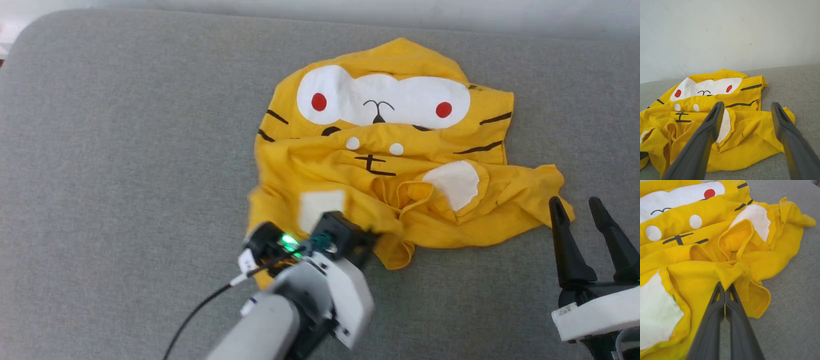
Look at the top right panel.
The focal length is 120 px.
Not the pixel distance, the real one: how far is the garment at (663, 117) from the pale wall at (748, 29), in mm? 371 mm
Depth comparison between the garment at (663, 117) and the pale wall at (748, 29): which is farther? the pale wall
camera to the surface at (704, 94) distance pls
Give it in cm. 35.1 cm
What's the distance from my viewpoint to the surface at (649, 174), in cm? 23.5 cm
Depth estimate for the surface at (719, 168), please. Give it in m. 0.188 m
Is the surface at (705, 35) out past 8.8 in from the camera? yes
